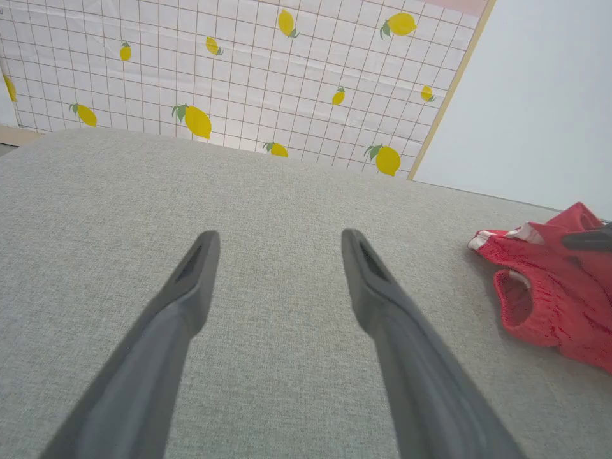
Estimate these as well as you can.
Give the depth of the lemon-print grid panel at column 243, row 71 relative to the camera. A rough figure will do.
Roughly 80 cm
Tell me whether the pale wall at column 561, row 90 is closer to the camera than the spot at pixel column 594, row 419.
No
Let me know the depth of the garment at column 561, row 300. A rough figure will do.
Roughly 24 cm
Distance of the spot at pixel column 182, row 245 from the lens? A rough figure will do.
Roughly 24 cm
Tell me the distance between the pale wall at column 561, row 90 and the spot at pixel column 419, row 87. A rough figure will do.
Roughly 53 cm
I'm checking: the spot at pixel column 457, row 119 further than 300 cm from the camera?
No
